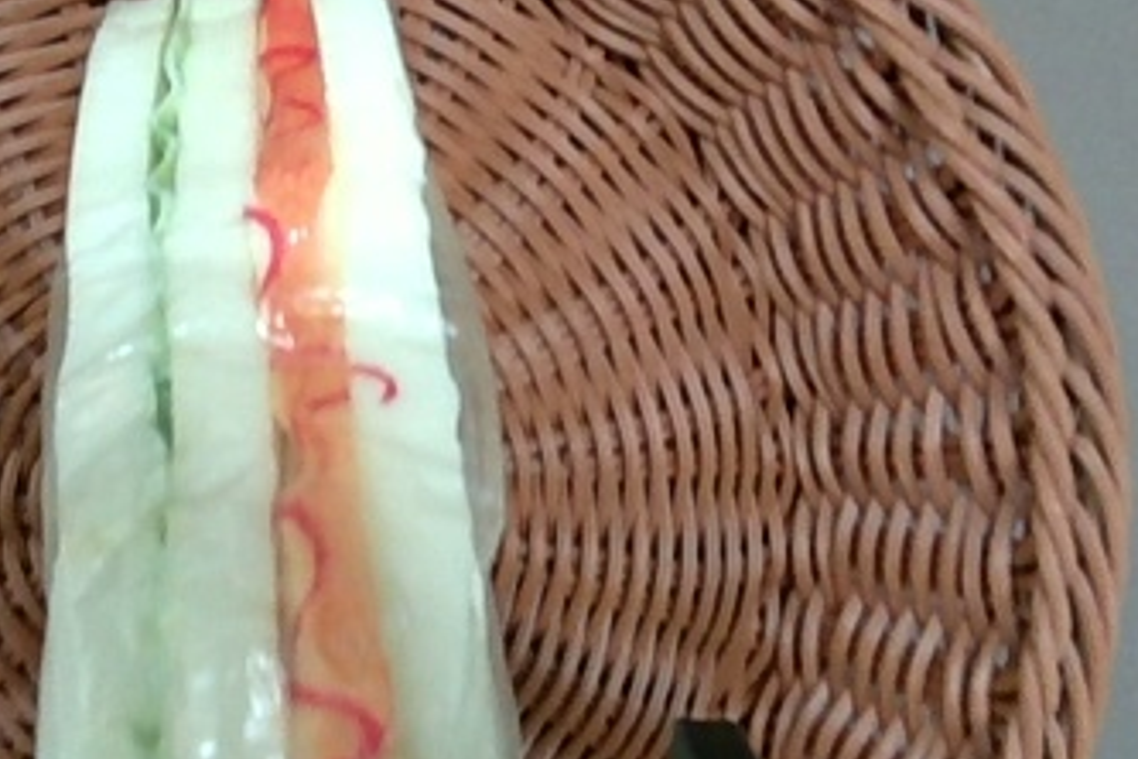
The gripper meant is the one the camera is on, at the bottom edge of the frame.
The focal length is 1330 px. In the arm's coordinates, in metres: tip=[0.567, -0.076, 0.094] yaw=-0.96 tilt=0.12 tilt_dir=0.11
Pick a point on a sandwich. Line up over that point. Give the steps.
Sandwich: at (275, 507)
Spot straight below the gripper: (290, 743)
Offset right in the picture ~ -0.002 m
Offset up in the picture ~ 0.034 m
Picture right, in the arm's axes = (cos(yaw), sin(yaw)) = (cos(-0.96), sin(-0.96)) = (0.574, -0.819)
Picture up, in the arm's axes = (-sin(yaw), cos(yaw)) = (0.819, 0.574)
Move = offset right * picture right + offset up * picture up = -0.002 * (0.574, -0.819) + 0.034 * (0.819, 0.574) = (0.027, 0.021) m
Target = tip + move = (0.567, -0.076) + (0.027, 0.021) = (0.594, -0.055) m
Length of the move = sqrt(0.027**2 + 0.021**2) = 0.034 m
Lined up to begin with (within 0.02 m)? 0.034 >= 0.02, so no
